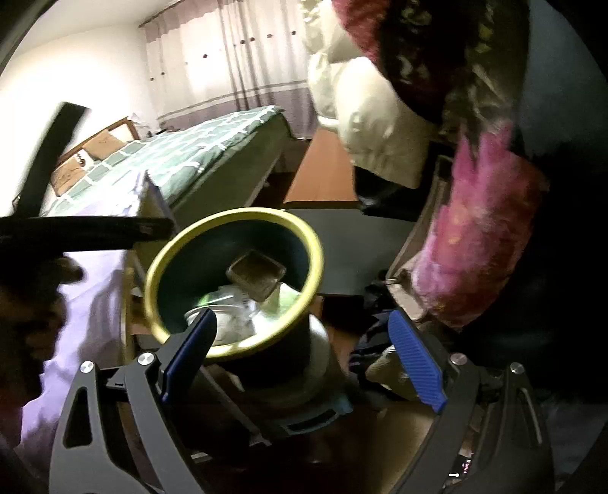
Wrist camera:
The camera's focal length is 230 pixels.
If you measured from the camera, would pixel 472,235 or pixel 269,184 be closer?
Answer:
It looks like pixel 472,235 is nearer.
If you measured from the camera, would pixel 389,106 or pixel 431,73 be closer?
Answer:
It looks like pixel 431,73 is nearer.
If you measured from the camera, would pixel 279,179 or pixel 395,236 be closer?
Answer:
It looks like pixel 395,236 is nearer.
Let me know the depth of pixel 324,89. (in cm)
Answer:
Maybe 26.5 cm.
Report the point-to-point distance between pixel 395,236 and pixel 431,73. (in cm)
Answer:
roughly 51.4 cm
